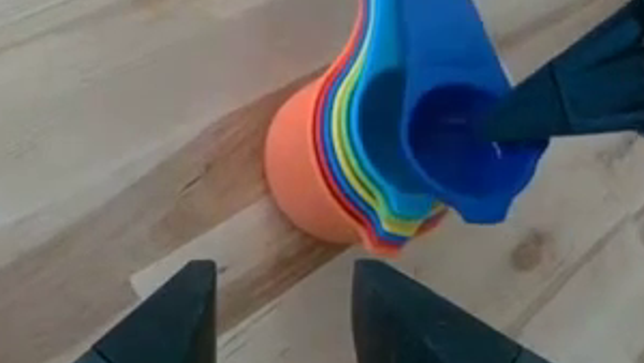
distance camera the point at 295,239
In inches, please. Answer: 13.5 inches
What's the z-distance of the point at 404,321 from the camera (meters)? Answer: 0.085 meters
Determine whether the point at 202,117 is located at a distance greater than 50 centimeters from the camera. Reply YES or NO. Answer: NO
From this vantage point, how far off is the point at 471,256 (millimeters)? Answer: 405 millimeters
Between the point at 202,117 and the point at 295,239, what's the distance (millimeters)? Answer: 75 millimeters
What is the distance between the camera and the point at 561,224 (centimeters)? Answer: 45.2 centimeters
